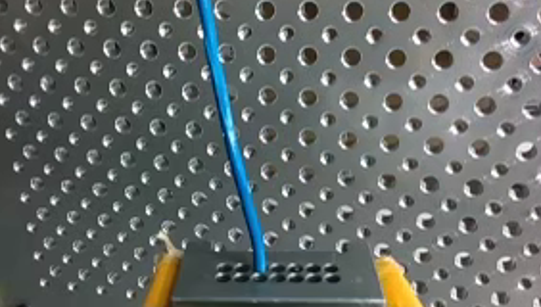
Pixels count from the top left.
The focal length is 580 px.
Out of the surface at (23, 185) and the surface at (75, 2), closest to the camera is the surface at (75, 2).
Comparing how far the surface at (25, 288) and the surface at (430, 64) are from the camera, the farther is the surface at (25, 288).
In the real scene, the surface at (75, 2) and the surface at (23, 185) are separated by 12 cm, point to point.
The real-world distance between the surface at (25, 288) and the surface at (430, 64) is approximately 28 cm.
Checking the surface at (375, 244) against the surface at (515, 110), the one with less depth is the surface at (515, 110).
